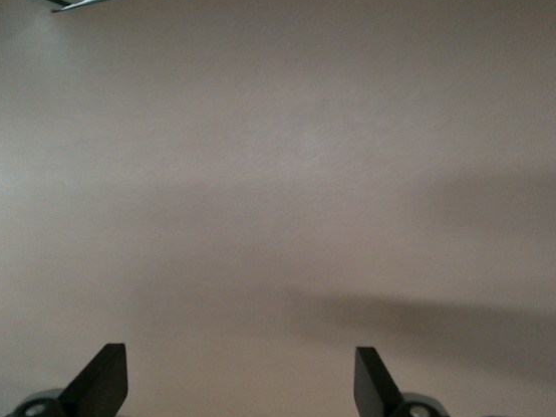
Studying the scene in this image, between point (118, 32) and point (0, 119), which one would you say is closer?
point (118, 32)

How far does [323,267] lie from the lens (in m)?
0.24

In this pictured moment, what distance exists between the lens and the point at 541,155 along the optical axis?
190mm

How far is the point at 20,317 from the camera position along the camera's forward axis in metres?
0.40

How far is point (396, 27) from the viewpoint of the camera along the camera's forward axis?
213 millimetres

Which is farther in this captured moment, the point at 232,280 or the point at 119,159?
the point at 119,159

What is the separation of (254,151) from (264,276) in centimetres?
8.5

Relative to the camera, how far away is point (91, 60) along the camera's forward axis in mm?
317

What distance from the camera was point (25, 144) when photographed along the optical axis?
0.37 metres

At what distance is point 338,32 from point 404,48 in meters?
0.04

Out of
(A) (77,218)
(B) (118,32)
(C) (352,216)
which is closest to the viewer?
(C) (352,216)

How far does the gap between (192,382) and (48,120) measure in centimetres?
26.4

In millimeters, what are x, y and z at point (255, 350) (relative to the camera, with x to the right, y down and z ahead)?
(-16, 100, 273)

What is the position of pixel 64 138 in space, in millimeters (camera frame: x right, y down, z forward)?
(-190, -63, 341)

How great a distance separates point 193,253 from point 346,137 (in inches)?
5.57

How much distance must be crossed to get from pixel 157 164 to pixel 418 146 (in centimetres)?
18.8

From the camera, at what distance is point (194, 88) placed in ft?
0.90

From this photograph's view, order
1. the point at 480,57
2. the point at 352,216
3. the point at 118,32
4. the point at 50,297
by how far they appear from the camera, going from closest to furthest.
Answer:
the point at 480,57 → the point at 352,216 → the point at 118,32 → the point at 50,297

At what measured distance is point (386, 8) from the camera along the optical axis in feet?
0.70

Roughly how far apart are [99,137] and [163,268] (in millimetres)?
124

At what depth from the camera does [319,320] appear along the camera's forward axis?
0.817ft

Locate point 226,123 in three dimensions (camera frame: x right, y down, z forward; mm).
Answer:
(-35, -58, 266)

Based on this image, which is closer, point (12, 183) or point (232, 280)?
point (232, 280)
